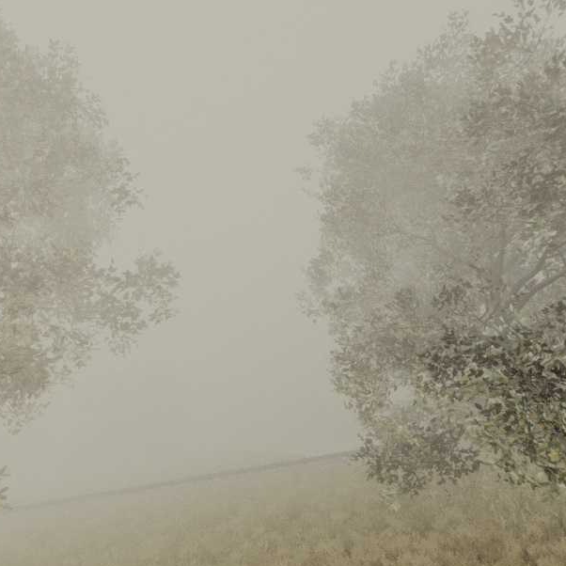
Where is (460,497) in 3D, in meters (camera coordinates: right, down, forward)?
(6.26, 7.54, 10.63)

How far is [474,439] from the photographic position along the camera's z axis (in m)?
7.85

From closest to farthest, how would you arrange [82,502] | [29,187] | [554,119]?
[554,119] < [29,187] < [82,502]

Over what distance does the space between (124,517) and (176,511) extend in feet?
8.59

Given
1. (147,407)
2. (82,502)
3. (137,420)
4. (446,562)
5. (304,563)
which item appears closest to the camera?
(446,562)

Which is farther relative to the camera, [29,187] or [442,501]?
[442,501]

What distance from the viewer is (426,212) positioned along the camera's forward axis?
12.7 metres

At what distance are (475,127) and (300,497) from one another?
1525 cm

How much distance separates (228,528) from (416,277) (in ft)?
46.9

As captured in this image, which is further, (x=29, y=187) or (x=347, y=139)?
(x=347, y=139)

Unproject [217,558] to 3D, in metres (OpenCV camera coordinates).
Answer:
(-1.96, 8.34, 9.34)

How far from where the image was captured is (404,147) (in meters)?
9.94

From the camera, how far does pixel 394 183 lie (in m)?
13.0

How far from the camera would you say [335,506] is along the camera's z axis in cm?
1235

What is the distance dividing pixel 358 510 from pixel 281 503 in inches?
186

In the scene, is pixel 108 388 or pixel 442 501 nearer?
pixel 442 501

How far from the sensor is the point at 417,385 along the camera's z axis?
659 centimetres

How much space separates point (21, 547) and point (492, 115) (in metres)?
22.1

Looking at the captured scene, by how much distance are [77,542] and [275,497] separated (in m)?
8.85

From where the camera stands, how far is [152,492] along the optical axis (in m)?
21.7

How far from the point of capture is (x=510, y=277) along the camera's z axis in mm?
12479
